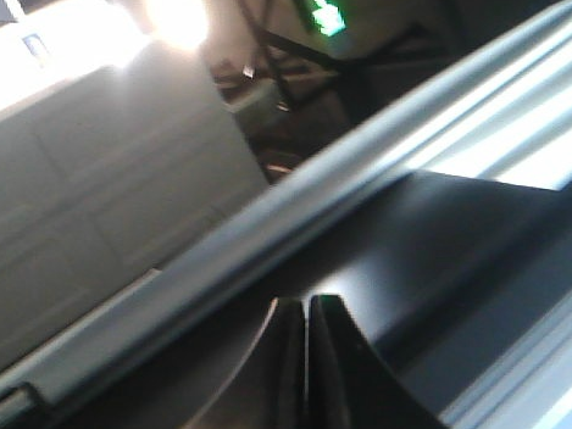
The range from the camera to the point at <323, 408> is 9 cm.
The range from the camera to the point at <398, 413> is 8 cm.
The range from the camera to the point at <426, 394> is 50 cm.
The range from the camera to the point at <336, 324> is 10 cm.
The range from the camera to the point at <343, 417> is 8 cm.
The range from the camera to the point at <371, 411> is 8 cm.
